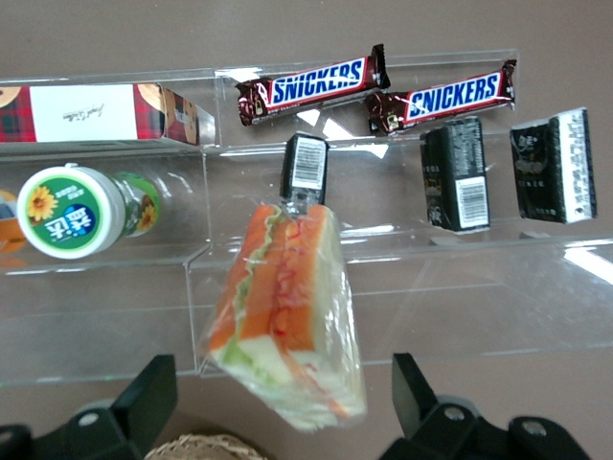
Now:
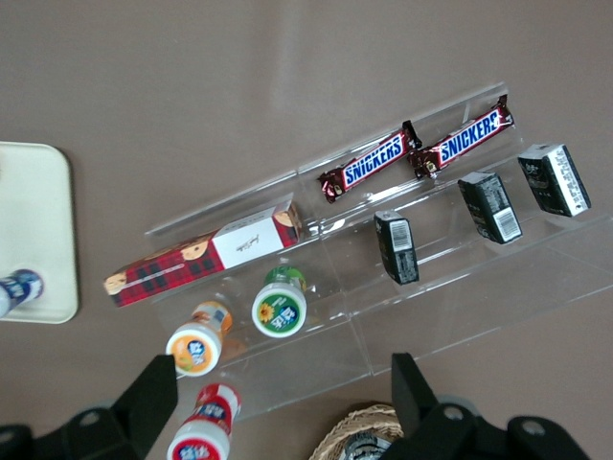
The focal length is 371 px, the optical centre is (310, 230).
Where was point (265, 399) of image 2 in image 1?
[13, 363]
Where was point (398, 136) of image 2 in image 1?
[361, 60]
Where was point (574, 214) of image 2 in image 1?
[570, 220]
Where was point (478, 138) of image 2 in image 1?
[464, 102]
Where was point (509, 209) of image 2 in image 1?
[481, 180]
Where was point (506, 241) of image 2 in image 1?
[463, 227]
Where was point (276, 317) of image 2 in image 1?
[56, 219]
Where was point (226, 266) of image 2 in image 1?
[39, 138]
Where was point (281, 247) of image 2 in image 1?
[133, 137]
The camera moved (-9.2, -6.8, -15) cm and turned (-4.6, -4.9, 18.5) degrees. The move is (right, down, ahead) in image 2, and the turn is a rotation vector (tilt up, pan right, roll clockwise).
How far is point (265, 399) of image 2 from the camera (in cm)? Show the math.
Match in image 1: (13, 363)
Lens distortion: small
Without the rotation = (13, 363) rotated by (4.6, 4.9, -18.5) degrees = (116, 399)
Disparity in x = 116 − 265 = -149 px
Pixels from centre = 116 − 310 = -194 px
Depth = (focal length × move right − pixels from centre × move ahead) ÷ disparity = (371 × (-9.2) − (-194) × (-15)) ÷ (-149) = (-3413.2 − 2910) ÷ (-149) = -6323.2 ÷ (-149) = 42.4 cm
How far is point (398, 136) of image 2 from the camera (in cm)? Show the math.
Match in image 1: (361, 60)
Lens distortion: small
Without the rotation = (361, 60) rotated by (4.6, 4.9, -18.5) degrees = (331, 8)
Disparity in y = 8 − 136 = -128 px
Pixels from centre = 8 − 230 = -222 px
Depth = (focal length × move down − pixels from centre × move ahead) ÷ disparity = (371 × (-6.8) − (-222) × (-15)) ÷ (-128) = (-2522.8 − 3330) ÷ (-128) = -5852.8 ÷ (-128) = 45.7 cm
